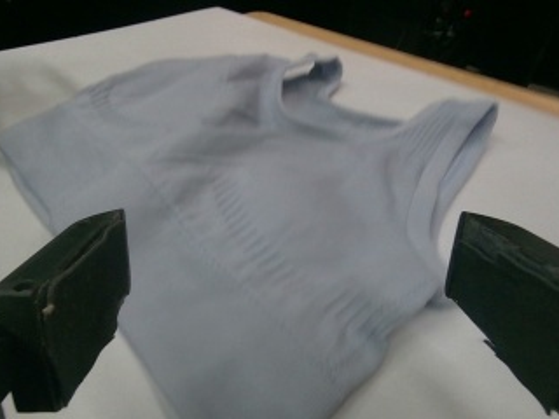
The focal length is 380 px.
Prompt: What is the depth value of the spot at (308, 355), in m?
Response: It's roughly 0.168 m from the lens.

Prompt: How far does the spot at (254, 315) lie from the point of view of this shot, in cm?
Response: Maybe 18.1 cm.

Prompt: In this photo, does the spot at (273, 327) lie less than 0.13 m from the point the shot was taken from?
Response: No.

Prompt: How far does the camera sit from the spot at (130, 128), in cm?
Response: It's 26.8 cm away.

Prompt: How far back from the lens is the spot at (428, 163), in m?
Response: 0.289 m, roughly.

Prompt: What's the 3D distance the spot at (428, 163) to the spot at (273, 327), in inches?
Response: ~7.2 in

